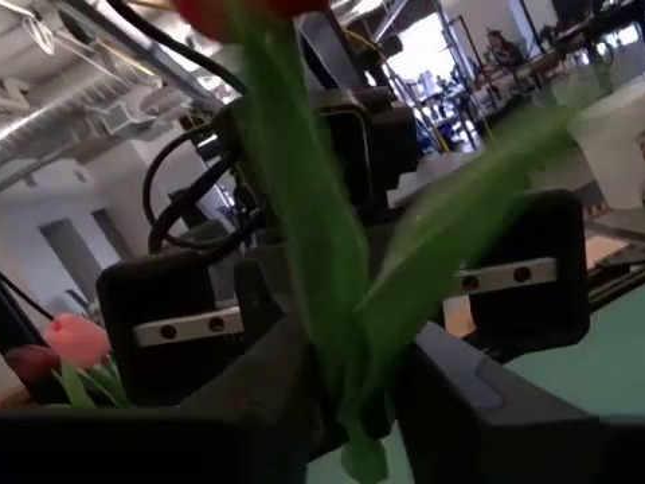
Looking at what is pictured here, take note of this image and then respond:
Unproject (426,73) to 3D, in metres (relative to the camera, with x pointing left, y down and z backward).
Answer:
(-1.157, -1.876, -4.867)

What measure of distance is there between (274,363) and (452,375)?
28 mm

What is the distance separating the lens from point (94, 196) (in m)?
5.21

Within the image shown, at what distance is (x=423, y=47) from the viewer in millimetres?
4818

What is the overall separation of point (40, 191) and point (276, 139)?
19.246 feet

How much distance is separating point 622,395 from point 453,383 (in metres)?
0.45

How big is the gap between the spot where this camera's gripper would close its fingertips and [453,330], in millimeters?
546

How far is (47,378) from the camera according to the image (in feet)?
1.45

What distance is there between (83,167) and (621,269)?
5678mm

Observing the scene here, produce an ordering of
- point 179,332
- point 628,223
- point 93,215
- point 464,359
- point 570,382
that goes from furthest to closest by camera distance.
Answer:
point 93,215, point 628,223, point 570,382, point 179,332, point 464,359

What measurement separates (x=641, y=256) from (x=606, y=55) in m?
4.38

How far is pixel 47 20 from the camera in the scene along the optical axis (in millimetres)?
3210

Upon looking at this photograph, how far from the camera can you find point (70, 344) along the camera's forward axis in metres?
0.32

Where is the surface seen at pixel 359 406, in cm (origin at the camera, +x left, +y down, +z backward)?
(-0.7, 3.3, -8.6)

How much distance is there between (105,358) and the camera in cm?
33.9

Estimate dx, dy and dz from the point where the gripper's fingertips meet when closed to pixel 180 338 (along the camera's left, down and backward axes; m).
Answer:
(0.062, 0.018, -0.055)

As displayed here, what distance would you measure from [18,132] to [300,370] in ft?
16.75

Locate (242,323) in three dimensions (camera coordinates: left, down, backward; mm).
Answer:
(28, 29, -153)

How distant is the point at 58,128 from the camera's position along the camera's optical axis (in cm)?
446.0

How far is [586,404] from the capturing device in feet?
1.38

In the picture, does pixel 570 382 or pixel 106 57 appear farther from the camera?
pixel 106 57

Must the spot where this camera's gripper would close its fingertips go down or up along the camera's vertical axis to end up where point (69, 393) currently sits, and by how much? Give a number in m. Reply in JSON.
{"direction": "down", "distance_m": 0.131}

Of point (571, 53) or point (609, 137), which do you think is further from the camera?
point (571, 53)

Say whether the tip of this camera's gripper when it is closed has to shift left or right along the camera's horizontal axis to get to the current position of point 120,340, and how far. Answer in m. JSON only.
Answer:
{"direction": "left", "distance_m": 0.085}

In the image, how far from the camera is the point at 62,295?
491.6 centimetres

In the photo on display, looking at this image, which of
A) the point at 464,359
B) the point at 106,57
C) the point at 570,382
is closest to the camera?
the point at 464,359

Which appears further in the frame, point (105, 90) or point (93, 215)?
point (93, 215)
